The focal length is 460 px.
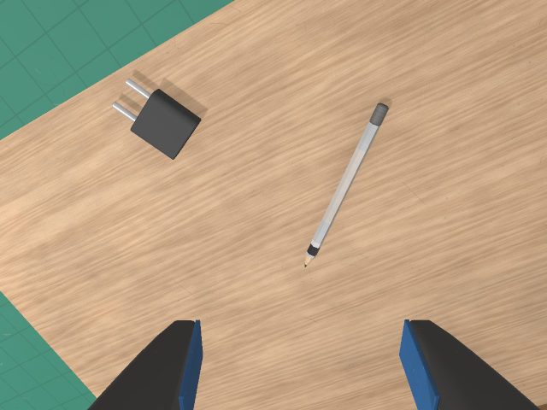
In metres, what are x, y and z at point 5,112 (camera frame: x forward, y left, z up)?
(0.322, 0.188, 0.065)

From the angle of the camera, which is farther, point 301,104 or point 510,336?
point 510,336

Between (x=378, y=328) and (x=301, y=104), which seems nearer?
(x=301, y=104)

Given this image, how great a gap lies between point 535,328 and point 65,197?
14.95 inches

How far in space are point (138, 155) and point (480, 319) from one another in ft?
0.96

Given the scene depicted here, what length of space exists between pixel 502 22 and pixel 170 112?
20.9 centimetres

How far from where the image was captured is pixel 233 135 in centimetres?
31.6

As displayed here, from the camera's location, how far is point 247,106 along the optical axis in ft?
1.00

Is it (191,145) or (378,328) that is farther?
(378,328)

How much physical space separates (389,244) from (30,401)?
0.38 metres

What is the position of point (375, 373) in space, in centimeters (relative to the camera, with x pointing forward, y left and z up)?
(39.8, -8.8, -14.6)

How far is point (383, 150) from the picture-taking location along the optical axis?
1.024ft

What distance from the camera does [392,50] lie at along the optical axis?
0.28 metres

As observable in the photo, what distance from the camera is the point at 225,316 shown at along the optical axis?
38.4cm

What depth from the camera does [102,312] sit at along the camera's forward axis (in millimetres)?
392

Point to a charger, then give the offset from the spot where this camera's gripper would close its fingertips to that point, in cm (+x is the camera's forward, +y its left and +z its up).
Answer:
(161,120), offset (14.8, 8.2, 9.8)

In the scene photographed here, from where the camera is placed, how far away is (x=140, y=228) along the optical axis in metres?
0.35

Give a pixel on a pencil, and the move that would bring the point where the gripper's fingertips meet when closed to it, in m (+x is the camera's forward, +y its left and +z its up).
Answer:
(347,180), offset (0.166, -0.042, 0.060)

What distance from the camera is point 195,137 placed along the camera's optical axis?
0.32 meters
